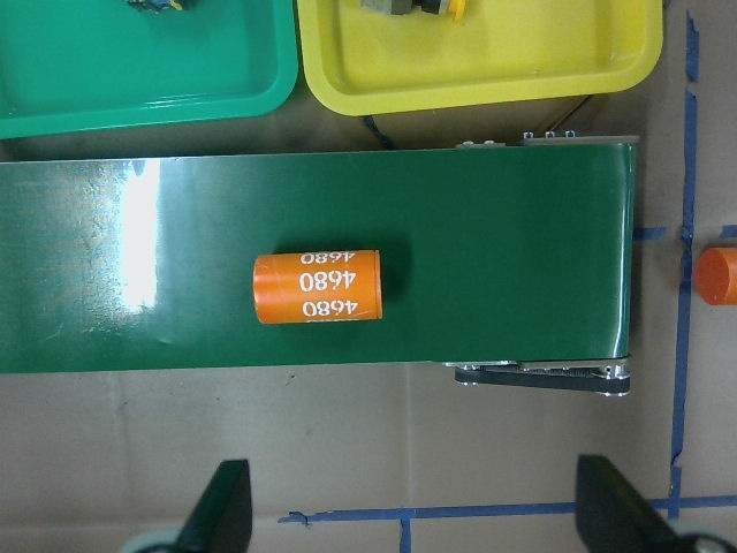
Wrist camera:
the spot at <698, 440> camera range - 0.46 m
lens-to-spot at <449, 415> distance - 0.46 m
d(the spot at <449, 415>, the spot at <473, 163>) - 0.22 m
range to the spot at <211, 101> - 0.39 m
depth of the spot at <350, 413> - 0.46 m
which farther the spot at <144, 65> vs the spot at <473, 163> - The spot at <144, 65>
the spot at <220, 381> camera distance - 0.45 m
